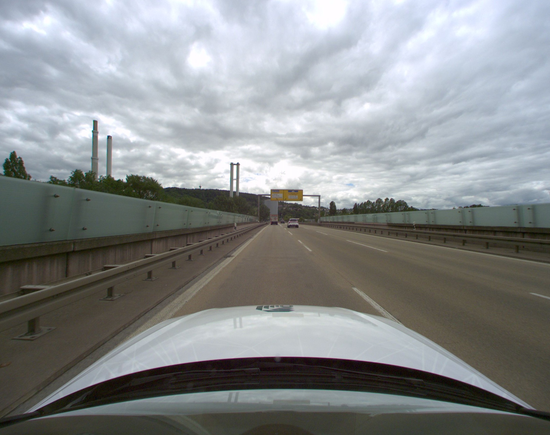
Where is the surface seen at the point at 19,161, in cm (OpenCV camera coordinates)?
(-4477, -966, 3911)

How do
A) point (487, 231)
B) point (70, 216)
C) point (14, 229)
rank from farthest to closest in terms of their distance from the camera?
1. point (487, 231)
2. point (70, 216)
3. point (14, 229)

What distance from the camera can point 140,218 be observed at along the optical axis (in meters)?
6.61

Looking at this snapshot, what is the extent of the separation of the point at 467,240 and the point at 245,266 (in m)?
13.5

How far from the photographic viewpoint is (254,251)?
11007 mm

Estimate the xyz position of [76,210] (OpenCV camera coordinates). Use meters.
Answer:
(-4.04, -0.13, 4.55)

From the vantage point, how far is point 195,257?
8637mm

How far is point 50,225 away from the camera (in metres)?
4.03

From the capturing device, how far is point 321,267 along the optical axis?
719 cm

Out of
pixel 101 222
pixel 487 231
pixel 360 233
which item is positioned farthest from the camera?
pixel 360 233

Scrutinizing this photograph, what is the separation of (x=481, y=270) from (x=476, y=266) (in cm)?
75

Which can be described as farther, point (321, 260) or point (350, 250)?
point (350, 250)

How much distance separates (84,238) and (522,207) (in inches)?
633

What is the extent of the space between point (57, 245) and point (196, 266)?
3.69 m

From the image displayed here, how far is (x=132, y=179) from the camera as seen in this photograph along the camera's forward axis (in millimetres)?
52235

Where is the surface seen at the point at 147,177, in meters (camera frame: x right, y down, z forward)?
(-30.90, -9.52, 54.72)

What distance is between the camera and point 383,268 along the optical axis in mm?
7169

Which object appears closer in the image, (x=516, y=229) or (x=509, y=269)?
(x=509, y=269)

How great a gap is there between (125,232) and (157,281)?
175cm

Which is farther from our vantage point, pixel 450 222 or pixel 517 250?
pixel 450 222

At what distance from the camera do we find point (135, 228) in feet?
21.4

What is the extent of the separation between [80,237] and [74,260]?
1.58ft

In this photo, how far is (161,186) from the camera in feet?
187
